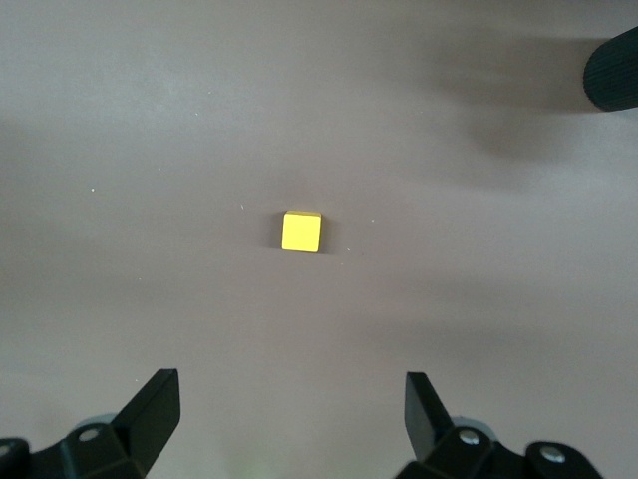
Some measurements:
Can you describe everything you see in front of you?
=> A small yellow block sits on a plain grey surface, with soft shadows on either side of it. A dark, ridged cylindrical object pokes in at the upper right edge. My two black gripper fingers show at the bottom of the view.
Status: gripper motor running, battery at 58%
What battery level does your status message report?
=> 58%
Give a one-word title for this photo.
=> Cube
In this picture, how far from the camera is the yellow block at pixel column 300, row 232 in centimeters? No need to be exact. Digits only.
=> 53
